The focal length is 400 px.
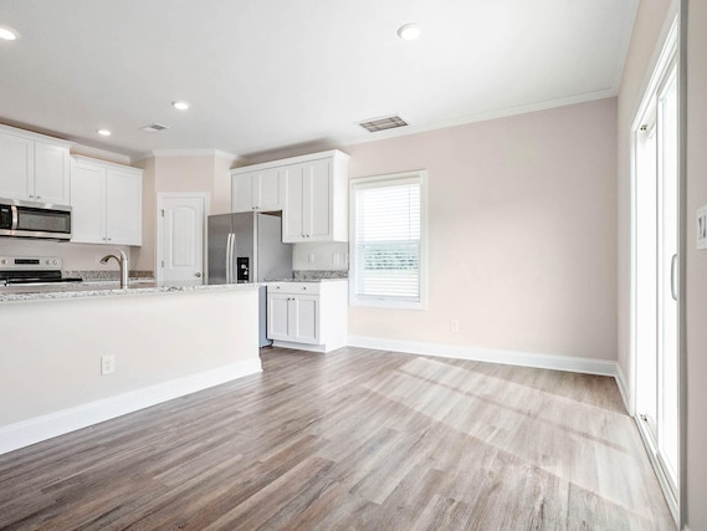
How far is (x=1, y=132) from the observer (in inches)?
165

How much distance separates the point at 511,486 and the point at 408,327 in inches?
111

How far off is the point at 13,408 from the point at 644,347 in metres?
3.83

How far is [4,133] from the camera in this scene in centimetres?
421

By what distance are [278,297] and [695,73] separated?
424 cm

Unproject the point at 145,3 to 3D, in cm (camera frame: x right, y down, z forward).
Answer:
(-127, -160, 243)

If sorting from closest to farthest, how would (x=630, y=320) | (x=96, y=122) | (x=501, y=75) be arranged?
1. (x=630, y=320)
2. (x=501, y=75)
3. (x=96, y=122)

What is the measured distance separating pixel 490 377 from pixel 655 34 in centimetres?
271

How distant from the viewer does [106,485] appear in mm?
1827

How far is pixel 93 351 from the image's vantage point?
101 inches

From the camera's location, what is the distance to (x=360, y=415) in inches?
106

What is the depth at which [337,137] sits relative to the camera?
4.98 meters

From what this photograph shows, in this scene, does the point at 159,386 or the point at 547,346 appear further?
the point at 547,346

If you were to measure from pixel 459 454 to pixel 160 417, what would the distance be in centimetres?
192

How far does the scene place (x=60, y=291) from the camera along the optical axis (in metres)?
2.36

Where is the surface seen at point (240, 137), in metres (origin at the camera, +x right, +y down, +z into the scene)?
(-1.41, -1.59, 4.95)

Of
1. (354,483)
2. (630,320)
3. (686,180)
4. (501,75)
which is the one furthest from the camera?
(501,75)

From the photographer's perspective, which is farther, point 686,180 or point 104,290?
point 104,290

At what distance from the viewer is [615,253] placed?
3.65 metres

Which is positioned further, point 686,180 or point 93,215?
point 93,215

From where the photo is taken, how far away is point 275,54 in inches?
119

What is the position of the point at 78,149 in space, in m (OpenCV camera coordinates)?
(-3.62, -1.52, 5.20)

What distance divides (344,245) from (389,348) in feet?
4.59
